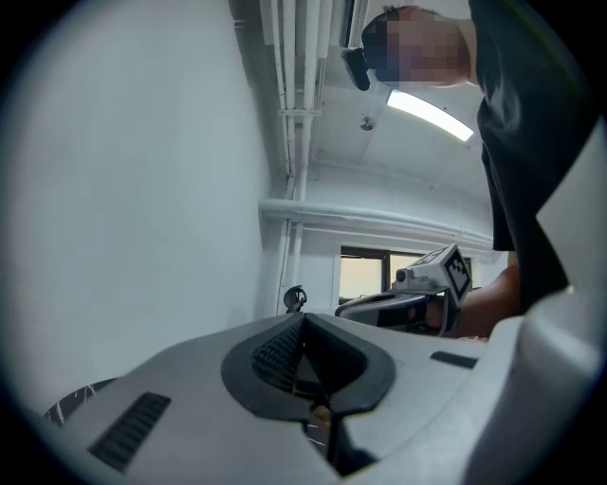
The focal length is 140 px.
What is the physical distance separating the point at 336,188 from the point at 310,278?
1.440 metres

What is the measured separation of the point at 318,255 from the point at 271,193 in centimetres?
115.8

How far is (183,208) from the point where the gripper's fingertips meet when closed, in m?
0.821

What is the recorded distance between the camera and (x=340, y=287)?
2.226 m

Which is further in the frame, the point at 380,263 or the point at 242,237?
the point at 380,263

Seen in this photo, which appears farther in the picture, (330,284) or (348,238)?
(348,238)

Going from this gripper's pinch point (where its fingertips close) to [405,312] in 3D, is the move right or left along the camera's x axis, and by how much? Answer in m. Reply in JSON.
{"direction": "right", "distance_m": 0.102}

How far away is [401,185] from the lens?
7.455 feet

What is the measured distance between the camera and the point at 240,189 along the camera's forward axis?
1.182m

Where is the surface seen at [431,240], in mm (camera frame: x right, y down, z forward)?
(2441, -74, 2216)

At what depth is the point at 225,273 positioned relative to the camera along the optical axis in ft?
3.554

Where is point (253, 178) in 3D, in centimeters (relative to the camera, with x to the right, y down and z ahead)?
(-54.2, -71.0, 142.0)

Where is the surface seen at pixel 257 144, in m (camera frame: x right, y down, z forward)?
(-0.504, -1.087, 1.333)

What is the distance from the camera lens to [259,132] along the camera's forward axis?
4.238 feet

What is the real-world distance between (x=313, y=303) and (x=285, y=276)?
21.30 inches

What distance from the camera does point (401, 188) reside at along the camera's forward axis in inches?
88.43

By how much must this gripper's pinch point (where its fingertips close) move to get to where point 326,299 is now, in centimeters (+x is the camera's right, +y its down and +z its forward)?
(31.0, 72.8, 179.4)

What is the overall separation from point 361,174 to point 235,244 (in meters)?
2.297

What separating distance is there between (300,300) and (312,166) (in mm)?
2103

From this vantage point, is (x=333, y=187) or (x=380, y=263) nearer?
(x=333, y=187)

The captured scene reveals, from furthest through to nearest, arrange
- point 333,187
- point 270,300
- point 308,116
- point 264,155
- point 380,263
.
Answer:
point 380,263, point 333,187, point 270,300, point 264,155, point 308,116

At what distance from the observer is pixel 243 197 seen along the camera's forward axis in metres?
1.266

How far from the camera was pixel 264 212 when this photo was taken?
1830mm

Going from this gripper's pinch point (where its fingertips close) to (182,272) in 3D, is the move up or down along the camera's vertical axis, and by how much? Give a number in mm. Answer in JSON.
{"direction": "down", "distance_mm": 98}

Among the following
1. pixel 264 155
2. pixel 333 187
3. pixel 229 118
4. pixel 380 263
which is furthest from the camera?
pixel 380 263

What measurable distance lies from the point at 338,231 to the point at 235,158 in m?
1.675

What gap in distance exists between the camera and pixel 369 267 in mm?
2344
